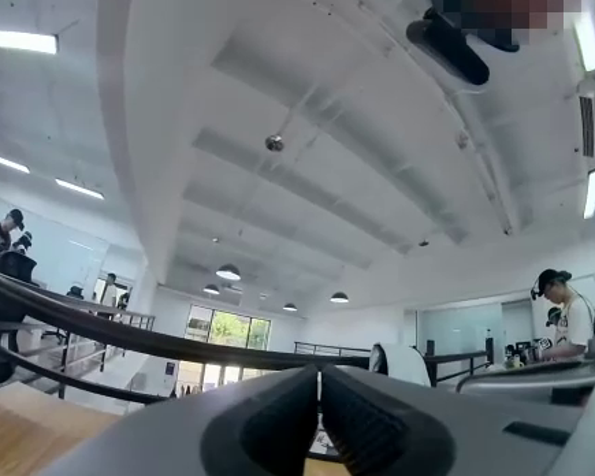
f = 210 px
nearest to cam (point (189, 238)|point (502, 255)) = Point (502, 255).
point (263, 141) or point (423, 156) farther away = Point (263, 141).
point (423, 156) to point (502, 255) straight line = 293 centimetres.
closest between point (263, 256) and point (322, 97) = Point (322, 97).
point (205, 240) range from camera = 578 centimetres.
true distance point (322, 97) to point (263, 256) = 468 centimetres.
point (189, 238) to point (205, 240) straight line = 54 centimetres.
